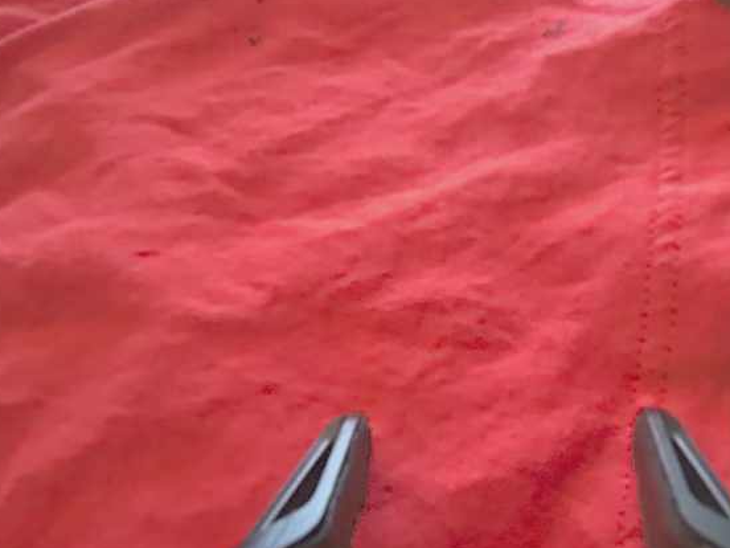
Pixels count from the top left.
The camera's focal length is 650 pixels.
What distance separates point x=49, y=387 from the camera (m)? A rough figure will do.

Maybe 0.13 metres.

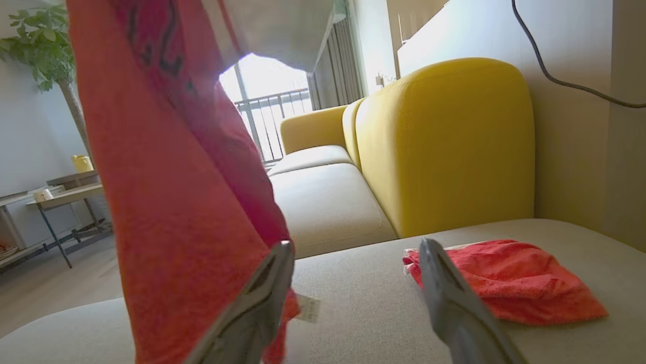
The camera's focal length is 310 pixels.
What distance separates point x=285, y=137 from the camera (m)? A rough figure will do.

Maybe 3.00 metres.

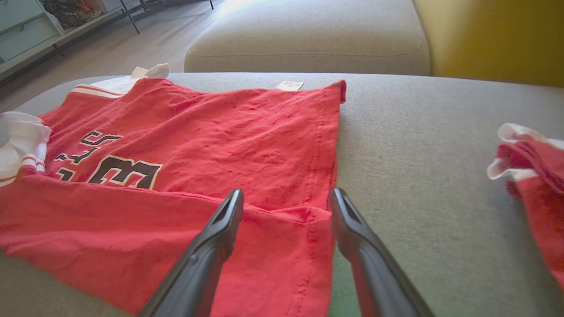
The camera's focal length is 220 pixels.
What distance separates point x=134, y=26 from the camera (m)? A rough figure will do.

Maybe 1.90 metres.

